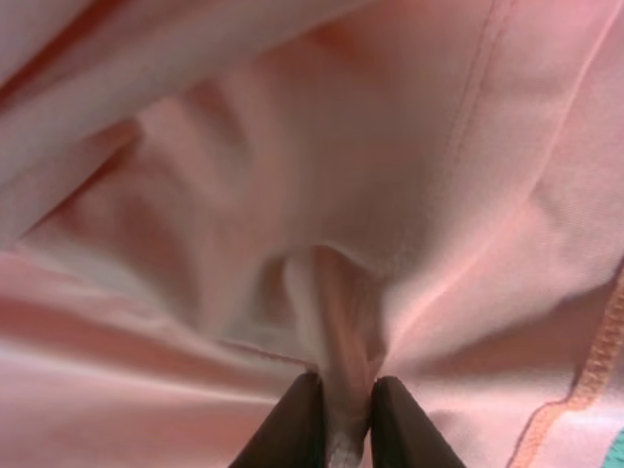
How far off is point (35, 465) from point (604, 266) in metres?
0.168

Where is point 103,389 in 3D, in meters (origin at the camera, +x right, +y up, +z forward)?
(-0.056, -0.042, 0.131)

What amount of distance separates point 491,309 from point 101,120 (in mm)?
90

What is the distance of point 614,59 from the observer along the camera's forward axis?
0.241 ft

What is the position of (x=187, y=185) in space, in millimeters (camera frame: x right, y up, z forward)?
(-26, 10, 102)

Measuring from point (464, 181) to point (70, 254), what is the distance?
88 mm

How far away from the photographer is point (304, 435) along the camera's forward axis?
68mm

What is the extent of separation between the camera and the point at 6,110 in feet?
0.338

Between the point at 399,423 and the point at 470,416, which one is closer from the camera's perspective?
the point at 399,423

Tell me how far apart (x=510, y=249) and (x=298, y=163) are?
1.77 inches

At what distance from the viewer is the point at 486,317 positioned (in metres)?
0.094

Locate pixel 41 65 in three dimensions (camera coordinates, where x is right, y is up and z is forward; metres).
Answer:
(-0.055, 0.034, 0.098)

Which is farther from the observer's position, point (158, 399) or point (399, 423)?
point (158, 399)

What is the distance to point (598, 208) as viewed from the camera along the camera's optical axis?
3.22 inches

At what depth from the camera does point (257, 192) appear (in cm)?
9.8

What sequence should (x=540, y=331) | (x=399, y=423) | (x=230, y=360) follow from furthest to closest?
1. (x=230, y=360)
2. (x=540, y=331)
3. (x=399, y=423)

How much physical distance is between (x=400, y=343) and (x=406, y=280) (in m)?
0.016

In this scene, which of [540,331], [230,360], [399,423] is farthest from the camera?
[230,360]

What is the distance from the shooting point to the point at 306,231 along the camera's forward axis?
9.7 centimetres

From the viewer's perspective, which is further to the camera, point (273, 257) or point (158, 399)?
point (158, 399)

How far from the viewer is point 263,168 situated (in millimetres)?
96

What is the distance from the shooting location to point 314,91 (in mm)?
88
